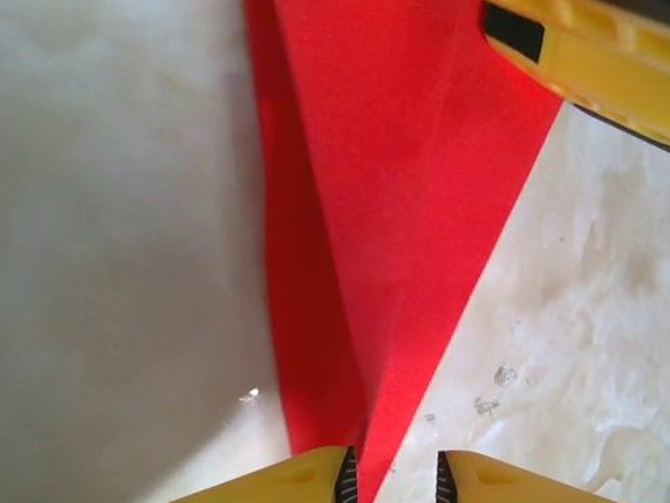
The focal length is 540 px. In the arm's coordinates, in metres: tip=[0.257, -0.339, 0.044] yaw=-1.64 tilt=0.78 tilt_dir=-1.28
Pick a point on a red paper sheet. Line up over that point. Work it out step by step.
Red paper sheet: pixel (404, 132)
Spot straight below the gripper: (310, 421)
Gap right in the picture: about 0.025 m
Gap up in the picture: about 0.060 m
Picture right, in the arm's axes = (cos(yaw), sin(yaw)) = (cos(-1.64), sin(-1.64)) = (-0.069, -0.998)
Picture up, in the arm's axes = (-sin(yaw), cos(yaw)) = (0.998, -0.069)
Move = gap right * picture right + gap up * picture up = 0.025 * (-0.069, -0.998) + 0.060 * (0.998, -0.069) = (0.058, -0.029) m
New position = tip + move = (0.257, -0.339) + (0.058, -0.029) = (0.315, -0.368) m
Length of the move = sqrt(0.058^2 + (-0.029)^2) = 0.065 m
Lined up to begin with (within 0.02 m)? 0.065 >= 0.02, so no
